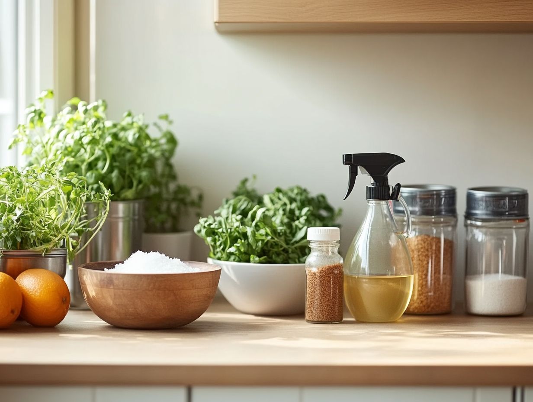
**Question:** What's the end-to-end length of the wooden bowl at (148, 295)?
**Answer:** 0.19 meters.

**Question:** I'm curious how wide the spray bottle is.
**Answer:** 0.09 meters.

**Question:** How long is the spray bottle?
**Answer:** 0.25 meters.

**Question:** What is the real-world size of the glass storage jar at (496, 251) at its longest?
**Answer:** 0.20 meters.

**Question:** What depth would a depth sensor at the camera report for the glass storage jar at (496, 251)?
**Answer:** 1.52 meters.

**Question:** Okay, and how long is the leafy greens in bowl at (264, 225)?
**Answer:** 0.22 meters.

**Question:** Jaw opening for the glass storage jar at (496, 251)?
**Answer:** 0.09 meters.

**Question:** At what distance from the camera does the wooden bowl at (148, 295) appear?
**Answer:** 1.36 meters.

